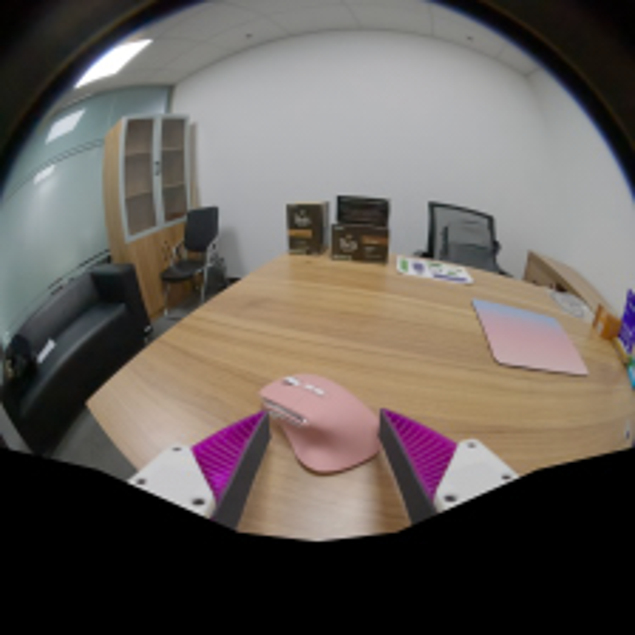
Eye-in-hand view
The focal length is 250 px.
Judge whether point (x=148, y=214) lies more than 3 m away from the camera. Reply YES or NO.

NO.

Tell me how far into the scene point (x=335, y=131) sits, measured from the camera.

Point (x=335, y=131) sits about 1.45 m away.

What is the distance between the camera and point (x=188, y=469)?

Approximately 0.07 m.

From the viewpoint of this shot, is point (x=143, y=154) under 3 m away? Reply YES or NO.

YES.

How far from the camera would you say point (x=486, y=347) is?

About 0.31 m.

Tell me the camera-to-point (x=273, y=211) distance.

Estimated at 1.92 m.

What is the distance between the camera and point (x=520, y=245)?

Depth: 1.34 m.

